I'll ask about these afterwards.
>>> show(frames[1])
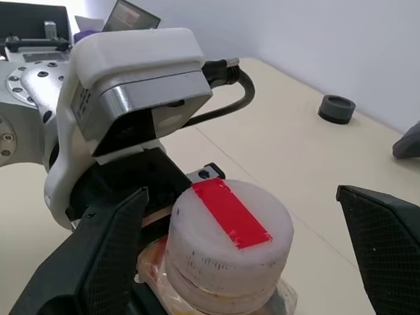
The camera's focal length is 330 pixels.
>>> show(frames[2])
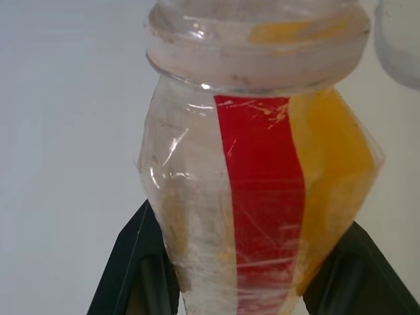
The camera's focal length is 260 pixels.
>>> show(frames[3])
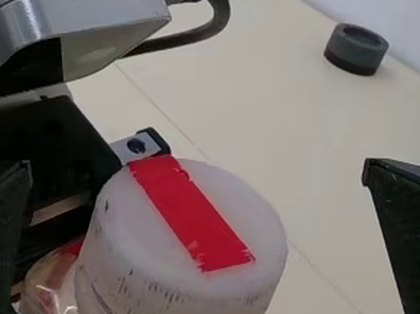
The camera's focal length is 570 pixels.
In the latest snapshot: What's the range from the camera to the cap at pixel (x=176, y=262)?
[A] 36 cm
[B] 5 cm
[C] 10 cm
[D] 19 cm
C

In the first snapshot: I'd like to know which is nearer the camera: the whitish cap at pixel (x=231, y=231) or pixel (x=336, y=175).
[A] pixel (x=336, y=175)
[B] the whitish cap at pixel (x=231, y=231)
B

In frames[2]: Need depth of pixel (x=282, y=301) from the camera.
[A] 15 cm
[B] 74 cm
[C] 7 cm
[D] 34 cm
C

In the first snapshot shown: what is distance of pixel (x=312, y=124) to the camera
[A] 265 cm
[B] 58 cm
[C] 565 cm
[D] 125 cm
B

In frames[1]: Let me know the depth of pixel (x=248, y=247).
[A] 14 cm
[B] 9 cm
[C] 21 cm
B

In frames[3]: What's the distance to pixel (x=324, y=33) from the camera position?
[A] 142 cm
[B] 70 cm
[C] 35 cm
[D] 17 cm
B

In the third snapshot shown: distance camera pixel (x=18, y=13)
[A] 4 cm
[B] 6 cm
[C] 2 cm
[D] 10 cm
D

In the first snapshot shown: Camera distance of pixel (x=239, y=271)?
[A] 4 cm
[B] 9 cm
B

